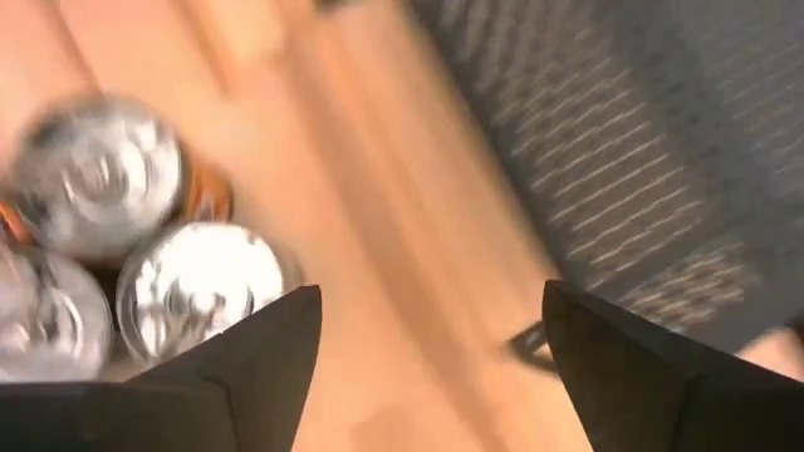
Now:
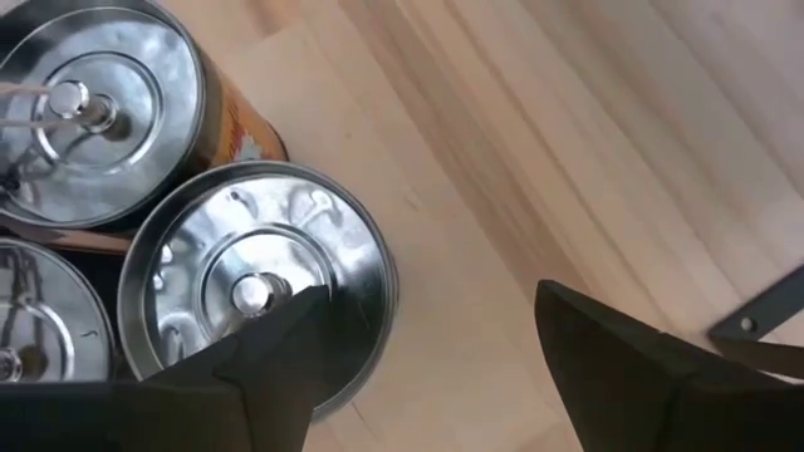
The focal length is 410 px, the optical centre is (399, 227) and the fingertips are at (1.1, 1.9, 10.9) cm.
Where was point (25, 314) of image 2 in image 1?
[50, 298]
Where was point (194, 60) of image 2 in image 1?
[176, 151]
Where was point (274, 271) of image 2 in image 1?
[218, 291]
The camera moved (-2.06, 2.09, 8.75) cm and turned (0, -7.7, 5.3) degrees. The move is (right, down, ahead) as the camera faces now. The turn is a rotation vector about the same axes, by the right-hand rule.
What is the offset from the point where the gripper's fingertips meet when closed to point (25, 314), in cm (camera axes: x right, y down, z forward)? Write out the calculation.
Match in image 1: (50, 298)
Lens distortion: small
Corrected for the turn = (50, 298) rotated by (0, 7.7, -5.3) degrees = (143, 318)
Disparity in x = 143 − 25 = 118 px
Pixels from centre = 143 − 399 = -256 px
Depth = (focal length × move right − pixels from centre × move ahead) / disparity = (410 × (-2.06) − (-256) × 8.75) / 118 = (-844.6 − (-2240)) / 118 = 1395.4 / 118 = 11.8 cm
Right of the camera = (x − centre x) × depth / focal length = (25 − 399) × 11.8 / 410 = -10.8 cm
Down from the camera = (y − centre y) × depth / focal length = (314 − 227) × 11.8 / 410 = 2.5 cm
From the fingertips = (right, down, depth) − fingertips = (-10.8, 2.5, 11.8) − (1.1, 1.9, 10.9) = (-11.9, 0.6, 0.9) cm
Would the fingertips close on that exact spot? no
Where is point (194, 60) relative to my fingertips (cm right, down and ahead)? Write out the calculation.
Match in image 1: (176, 151)
Lens distortion: small
Corrected for the turn = (176, 151) rotated by (0, 7.7, -5.3) degrees = (237, 173)
Disparity in y = 173 − 60 = 113 px
Pixels from centre = 173 − 227 = -54 px
Depth = (focal length × move down − pixels from centre × move ahead) / disparity = (410 × 2.09 − (-54) × 8.75) / 113 = (856.9 − (-472.5)) / 113 = 1329.4 / 113 = 11.8 cm
Right of the camera = (x − centre x) × depth / focal length = (194 − 399) × 11.8 / 410 = -5.9 cm
Down from the camera = (y − centre y) × depth / focal length = (60 − 227) × 11.8 / 410 = -4.8 cm
From the fingertips = (right, down, depth) − fingertips = (-5.9, -4.8, 11.8) − (1.1, 1.9, 10.9) = (-7.0, -6.7, 0.9) cm
Would the fingertips close on that exact spot? no
